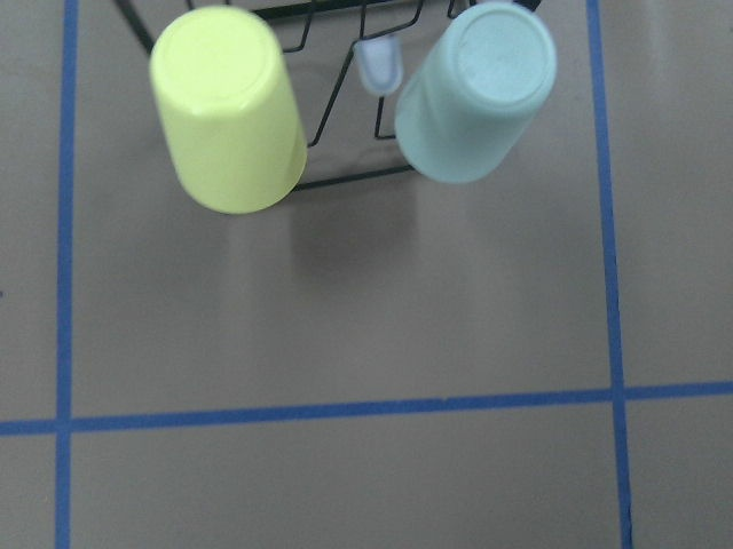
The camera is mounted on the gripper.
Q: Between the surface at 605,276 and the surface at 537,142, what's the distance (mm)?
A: 88
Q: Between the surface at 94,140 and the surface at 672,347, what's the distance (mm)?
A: 356
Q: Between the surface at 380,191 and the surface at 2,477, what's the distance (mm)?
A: 274
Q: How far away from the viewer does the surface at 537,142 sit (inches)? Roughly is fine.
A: 12
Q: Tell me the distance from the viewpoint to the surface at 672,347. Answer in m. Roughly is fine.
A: 0.31
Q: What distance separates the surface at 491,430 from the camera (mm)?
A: 310
